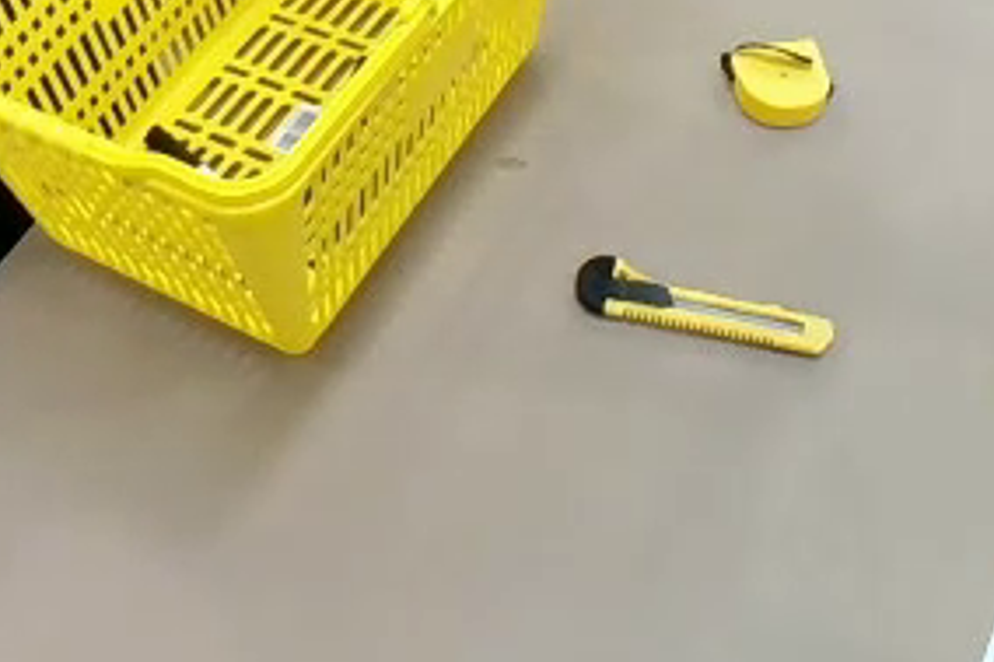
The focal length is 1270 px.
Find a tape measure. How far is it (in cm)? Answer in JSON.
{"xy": [778, 78], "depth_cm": 77.2}
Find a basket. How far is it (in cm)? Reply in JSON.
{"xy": [264, 5], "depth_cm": 81.0}
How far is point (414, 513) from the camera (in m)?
0.64
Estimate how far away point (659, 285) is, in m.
0.70
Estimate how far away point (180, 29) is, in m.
0.76
